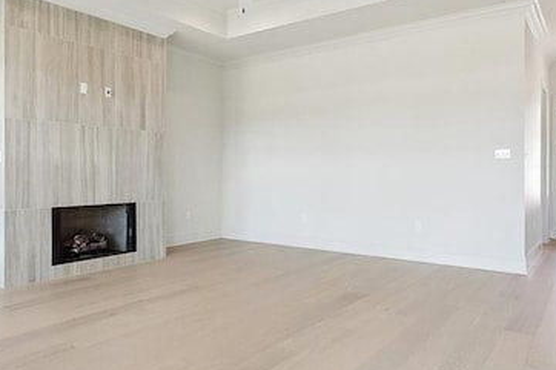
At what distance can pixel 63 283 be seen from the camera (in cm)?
435

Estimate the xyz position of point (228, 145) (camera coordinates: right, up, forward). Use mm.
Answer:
(-843, 673, 7371)

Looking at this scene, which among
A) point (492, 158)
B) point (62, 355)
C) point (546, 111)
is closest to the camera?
point (62, 355)

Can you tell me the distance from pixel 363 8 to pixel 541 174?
3.77 m

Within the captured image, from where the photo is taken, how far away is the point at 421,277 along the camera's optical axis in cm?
466

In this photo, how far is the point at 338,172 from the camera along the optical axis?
243 inches

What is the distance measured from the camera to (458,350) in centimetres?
277

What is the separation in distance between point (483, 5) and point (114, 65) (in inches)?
165

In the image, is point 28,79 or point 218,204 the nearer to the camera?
point 28,79

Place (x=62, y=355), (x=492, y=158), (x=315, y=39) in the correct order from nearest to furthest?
1. (x=62, y=355)
2. (x=492, y=158)
3. (x=315, y=39)

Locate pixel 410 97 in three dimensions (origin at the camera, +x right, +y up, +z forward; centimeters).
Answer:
(164, 110, 558)

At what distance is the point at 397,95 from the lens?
5685 mm

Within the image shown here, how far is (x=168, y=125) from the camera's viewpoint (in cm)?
649

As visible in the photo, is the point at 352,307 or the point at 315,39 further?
the point at 315,39

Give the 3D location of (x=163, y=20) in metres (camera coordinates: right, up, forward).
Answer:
(-1.39, 1.99, 5.29)

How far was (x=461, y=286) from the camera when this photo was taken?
4.31m

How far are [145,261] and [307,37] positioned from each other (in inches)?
144

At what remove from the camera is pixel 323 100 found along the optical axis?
6.31 m

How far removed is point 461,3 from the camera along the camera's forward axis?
484 cm

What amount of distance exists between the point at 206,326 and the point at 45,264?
229 centimetres

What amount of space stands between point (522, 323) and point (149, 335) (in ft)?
8.66

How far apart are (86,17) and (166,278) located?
2.99m

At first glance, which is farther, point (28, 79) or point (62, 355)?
point (28, 79)
